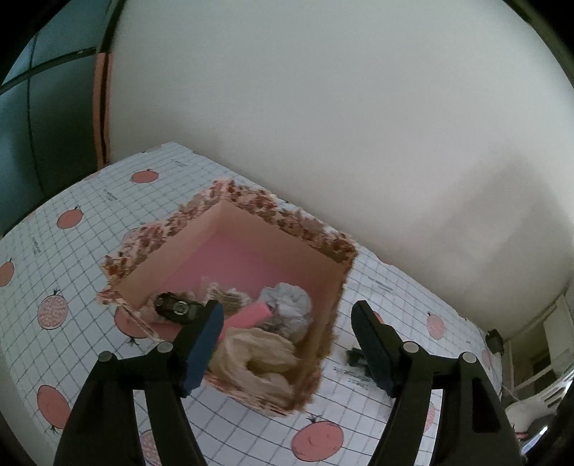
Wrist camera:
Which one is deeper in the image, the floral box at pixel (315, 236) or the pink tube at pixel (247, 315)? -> the floral box
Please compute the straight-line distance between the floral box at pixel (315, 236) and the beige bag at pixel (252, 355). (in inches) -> approximately 7 in
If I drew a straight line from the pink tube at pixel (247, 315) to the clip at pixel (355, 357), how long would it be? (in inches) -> approximately 7 in
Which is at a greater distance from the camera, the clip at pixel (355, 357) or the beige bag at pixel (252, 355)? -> the clip
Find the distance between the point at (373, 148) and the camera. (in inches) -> approximately 17 in
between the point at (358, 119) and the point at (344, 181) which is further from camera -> the point at (344, 181)
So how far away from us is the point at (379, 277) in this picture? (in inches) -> approximately 17 in
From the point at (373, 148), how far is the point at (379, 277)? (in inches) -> approximately 11 in
